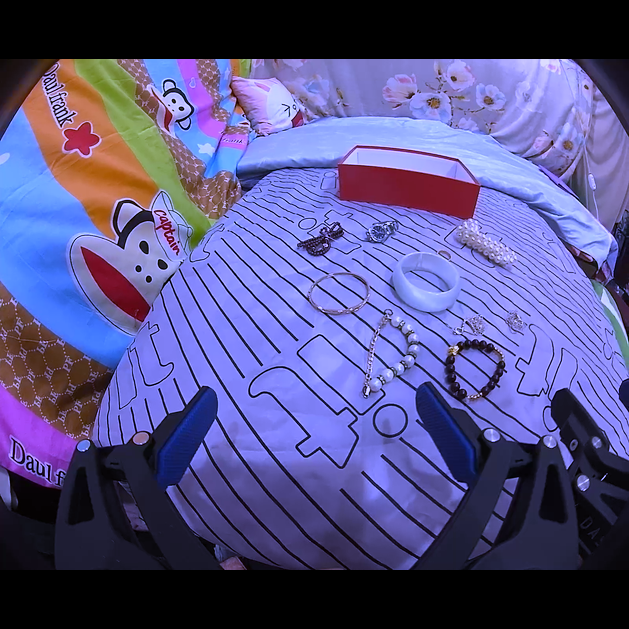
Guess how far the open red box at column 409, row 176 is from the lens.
Roughly 30.1 centimeters.
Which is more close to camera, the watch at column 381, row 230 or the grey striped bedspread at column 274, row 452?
That would be the grey striped bedspread.
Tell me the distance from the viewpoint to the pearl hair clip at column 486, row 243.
24.7 centimeters.
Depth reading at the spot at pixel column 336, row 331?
I'd say 21.2 centimeters.
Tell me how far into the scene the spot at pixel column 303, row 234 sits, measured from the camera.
The camera is 31.5 centimeters from the spot at pixel column 303, row 234.
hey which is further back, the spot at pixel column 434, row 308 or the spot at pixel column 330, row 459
Looks like the spot at pixel column 434, row 308.
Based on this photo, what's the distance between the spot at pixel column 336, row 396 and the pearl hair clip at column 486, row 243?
My estimate is 26.8 centimeters.
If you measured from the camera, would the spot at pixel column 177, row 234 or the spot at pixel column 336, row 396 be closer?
The spot at pixel column 336, row 396 is closer to the camera.
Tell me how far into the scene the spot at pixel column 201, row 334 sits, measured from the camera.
Approximately 22.1 centimeters.
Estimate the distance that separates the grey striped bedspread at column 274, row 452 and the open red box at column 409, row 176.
~38.0 centimeters
